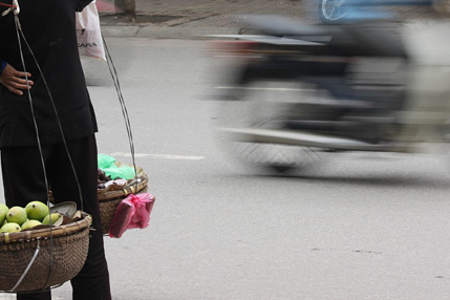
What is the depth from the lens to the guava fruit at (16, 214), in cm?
720.3
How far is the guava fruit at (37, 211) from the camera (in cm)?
734.0
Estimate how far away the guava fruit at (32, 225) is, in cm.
714.5
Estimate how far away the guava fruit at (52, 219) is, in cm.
728.5
